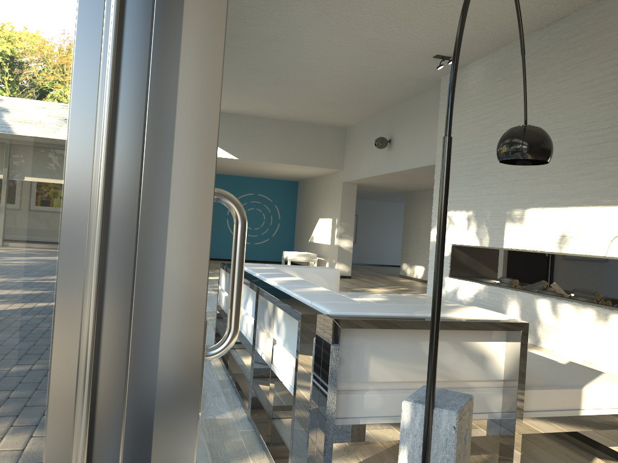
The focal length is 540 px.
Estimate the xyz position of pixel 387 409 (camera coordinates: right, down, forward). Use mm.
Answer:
(281, 664, 1924)

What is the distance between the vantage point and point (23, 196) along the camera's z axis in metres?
0.25

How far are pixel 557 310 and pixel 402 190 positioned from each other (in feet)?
23.5

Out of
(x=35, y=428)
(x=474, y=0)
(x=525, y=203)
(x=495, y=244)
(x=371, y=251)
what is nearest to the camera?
(x=35, y=428)

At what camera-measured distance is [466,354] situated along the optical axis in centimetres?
201

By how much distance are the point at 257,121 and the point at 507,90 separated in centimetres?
566

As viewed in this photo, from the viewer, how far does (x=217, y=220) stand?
534 inches

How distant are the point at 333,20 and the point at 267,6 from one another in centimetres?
69

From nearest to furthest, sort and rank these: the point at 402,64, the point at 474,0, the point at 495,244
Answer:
the point at 474,0 → the point at 495,244 → the point at 402,64

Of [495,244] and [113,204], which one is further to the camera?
[495,244]

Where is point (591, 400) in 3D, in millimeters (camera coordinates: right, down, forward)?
(1150, 716, 2182)

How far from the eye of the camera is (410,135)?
8.11 meters

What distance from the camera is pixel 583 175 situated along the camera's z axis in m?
4.58

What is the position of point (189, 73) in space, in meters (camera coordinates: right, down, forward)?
(-0.15, -0.19, 0.67)

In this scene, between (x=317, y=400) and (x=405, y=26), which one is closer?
(x=317, y=400)

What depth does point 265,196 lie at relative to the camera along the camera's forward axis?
13918 mm

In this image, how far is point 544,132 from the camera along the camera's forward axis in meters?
2.77

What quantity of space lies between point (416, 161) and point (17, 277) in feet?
25.8

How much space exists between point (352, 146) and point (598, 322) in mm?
6726

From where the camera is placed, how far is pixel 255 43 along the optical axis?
619cm

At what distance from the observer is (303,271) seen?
389 cm

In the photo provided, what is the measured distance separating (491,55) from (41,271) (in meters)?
6.38
